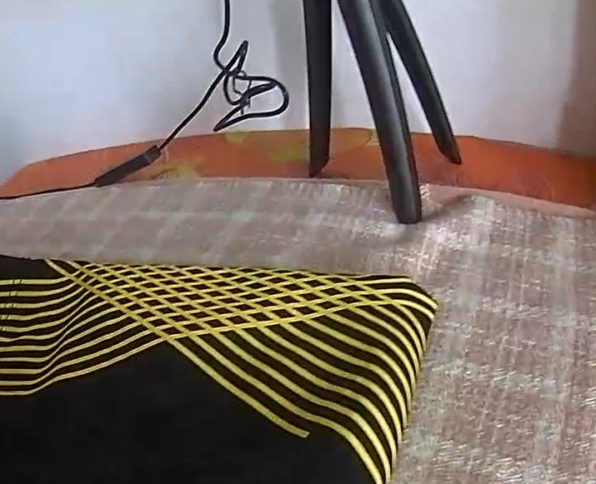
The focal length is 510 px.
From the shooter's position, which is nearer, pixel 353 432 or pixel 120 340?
pixel 353 432

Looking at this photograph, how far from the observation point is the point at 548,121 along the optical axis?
324mm

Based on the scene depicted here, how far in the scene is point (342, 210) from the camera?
29.7 centimetres

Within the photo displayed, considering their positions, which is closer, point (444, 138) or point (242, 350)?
point (242, 350)

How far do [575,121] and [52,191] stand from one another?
1.477 ft

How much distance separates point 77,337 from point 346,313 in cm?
12.3

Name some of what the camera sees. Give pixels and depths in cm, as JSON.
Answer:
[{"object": "black tripod", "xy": [360, 52], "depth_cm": 25.4}, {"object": "pants", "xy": [185, 436], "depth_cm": 17.4}]

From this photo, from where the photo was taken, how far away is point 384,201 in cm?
29.8

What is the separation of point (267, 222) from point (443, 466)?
179mm

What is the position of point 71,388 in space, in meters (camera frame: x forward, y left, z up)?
(0.202, 0.099, -0.062)

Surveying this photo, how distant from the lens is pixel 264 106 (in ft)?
1.164

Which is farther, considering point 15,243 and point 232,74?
point 15,243

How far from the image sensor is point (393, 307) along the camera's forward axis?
205 mm

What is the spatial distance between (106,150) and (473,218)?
0.388 metres

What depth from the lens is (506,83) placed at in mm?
322

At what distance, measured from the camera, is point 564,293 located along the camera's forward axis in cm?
21.9

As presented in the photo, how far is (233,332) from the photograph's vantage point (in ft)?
0.677

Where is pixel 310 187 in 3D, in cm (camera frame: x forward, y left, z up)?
(32.5, -0.8, 3.5)
